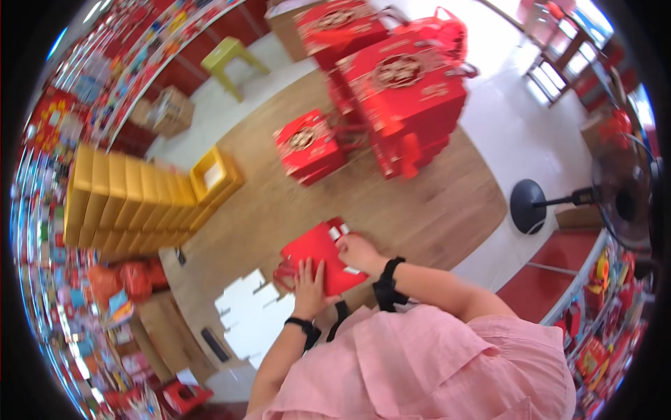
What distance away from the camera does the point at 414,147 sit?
0.295 meters

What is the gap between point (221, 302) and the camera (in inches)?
24.68

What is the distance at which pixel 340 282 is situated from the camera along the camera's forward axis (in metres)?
0.545

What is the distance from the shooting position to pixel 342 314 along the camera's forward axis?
0.543m

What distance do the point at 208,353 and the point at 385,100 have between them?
101.9cm

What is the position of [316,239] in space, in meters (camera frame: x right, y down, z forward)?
(-0.056, 0.071, 0.566)

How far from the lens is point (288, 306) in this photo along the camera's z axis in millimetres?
585

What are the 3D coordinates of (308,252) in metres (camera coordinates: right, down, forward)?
(-0.082, 0.109, 0.576)

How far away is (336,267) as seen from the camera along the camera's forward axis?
1.798ft

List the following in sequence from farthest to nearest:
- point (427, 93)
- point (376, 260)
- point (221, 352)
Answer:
point (221, 352), point (376, 260), point (427, 93)

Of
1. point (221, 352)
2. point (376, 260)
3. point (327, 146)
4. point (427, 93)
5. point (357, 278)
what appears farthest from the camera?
point (221, 352)

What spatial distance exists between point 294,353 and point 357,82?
0.489 m

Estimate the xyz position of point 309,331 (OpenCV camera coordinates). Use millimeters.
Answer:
(-67, 278, 448)

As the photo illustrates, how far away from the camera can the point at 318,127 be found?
0.485 meters

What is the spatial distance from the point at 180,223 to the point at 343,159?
1.864ft

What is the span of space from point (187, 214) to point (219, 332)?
1.475ft

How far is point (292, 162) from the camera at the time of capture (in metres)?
0.499

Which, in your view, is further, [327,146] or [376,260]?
[327,146]

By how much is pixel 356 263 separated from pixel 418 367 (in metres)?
0.263

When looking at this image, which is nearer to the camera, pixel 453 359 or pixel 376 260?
pixel 453 359

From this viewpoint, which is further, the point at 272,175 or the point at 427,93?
the point at 272,175

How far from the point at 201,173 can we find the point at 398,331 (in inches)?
28.80

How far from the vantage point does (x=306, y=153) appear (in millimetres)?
493
